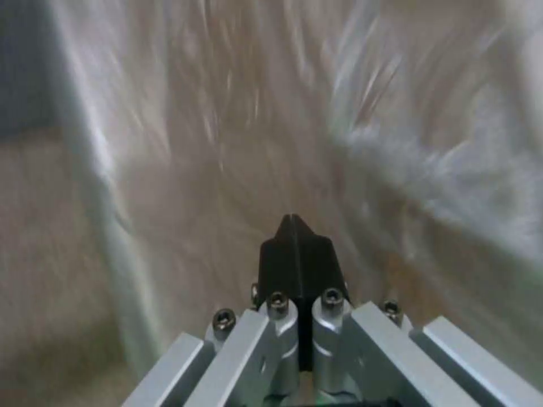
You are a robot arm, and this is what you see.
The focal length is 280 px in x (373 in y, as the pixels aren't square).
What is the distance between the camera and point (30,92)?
41.1 centimeters
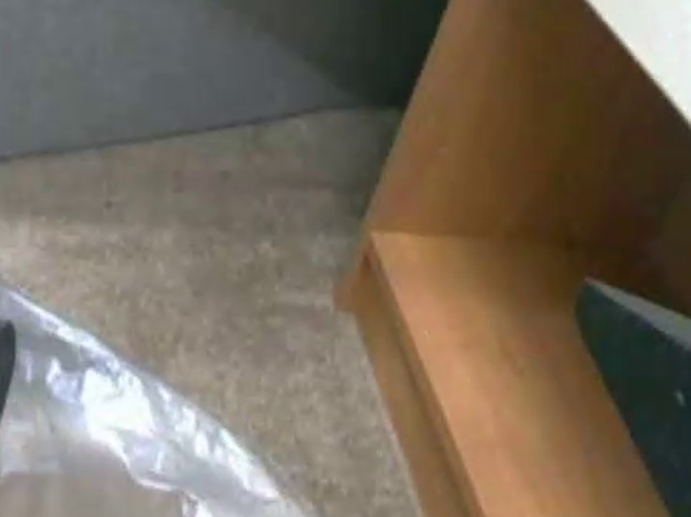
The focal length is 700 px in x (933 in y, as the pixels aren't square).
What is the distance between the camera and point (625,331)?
12.1 centimeters
